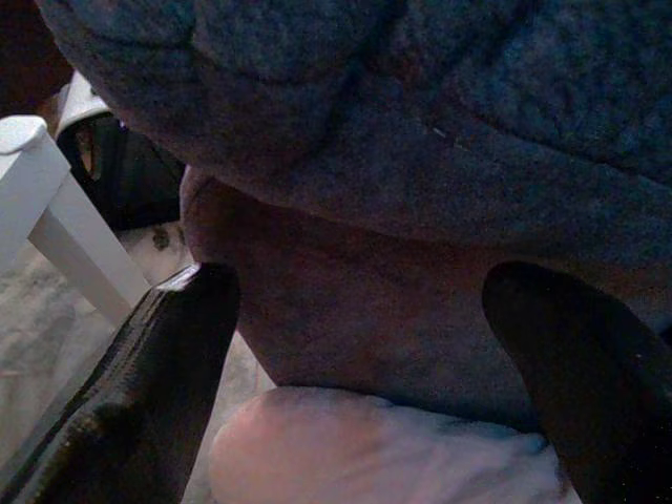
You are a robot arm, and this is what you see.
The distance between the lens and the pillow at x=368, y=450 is 22.3 centimeters.
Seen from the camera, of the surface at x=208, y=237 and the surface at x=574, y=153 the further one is the surface at x=208, y=237.
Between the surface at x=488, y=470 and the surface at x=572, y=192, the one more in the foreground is the surface at x=572, y=192.
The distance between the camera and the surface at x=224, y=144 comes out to 6.9 centimeters.
